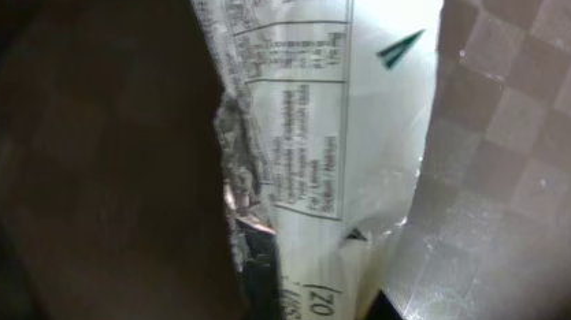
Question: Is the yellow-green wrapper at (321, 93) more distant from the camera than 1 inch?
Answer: yes

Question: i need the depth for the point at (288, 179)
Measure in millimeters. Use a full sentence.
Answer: Looking through the camera, the point at (288, 179) is about 67 millimeters away.

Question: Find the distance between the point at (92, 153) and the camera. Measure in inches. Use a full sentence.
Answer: The z-distance from the camera to the point at (92, 153) is 3.6 inches.

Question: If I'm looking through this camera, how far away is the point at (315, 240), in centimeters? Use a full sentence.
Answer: From the viewpoint of this photo, the point at (315, 240) is 6.8 centimeters away.

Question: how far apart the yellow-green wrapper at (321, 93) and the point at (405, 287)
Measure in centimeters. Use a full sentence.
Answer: A straight line from the yellow-green wrapper at (321, 93) to the point at (405, 287) would be 5.9 centimeters long.

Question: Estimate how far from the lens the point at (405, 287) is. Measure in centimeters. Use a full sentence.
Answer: The point at (405, 287) is at a depth of 10.2 centimeters.

